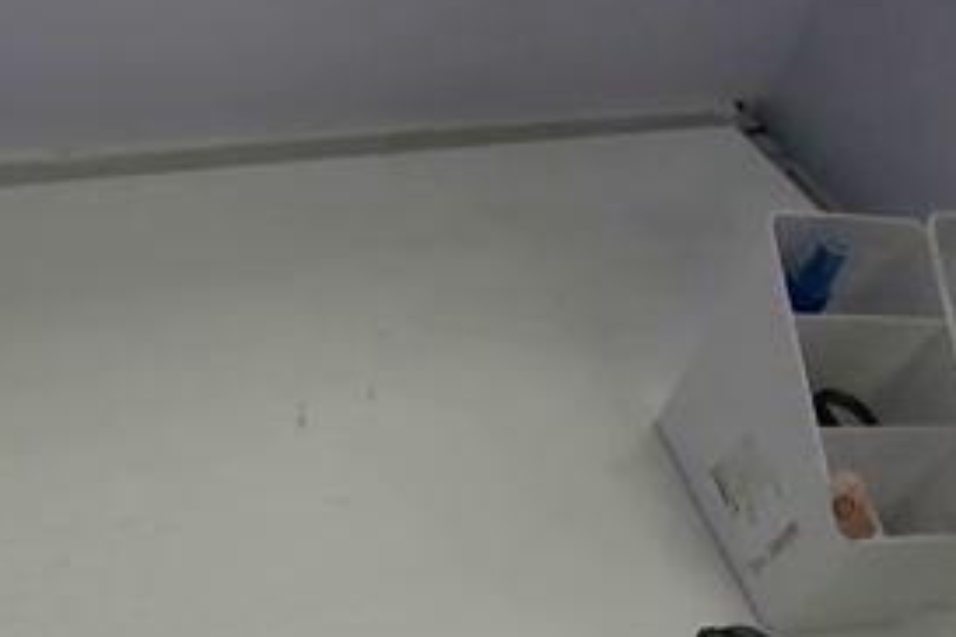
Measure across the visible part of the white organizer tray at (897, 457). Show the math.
Actual span ≈ 18.9 cm
Edge pixels: (869, 222), (916, 611)
Span in the image = √((916 − 869)² + (611 − 222)²) = 392 px
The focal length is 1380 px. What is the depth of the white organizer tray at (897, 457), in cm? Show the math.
Distance = focal length × actual span ÷ span in the image = 1380 × 18.9 ÷ 392 = 66.5 cm
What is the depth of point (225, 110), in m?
0.80
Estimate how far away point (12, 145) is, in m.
0.74
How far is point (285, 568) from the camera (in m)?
0.59
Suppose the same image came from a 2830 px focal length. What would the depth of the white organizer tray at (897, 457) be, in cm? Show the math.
Distance = focal length × actual span ÷ span in the image = 2830 × 18.9 ÷ 392 = 136.4 cm
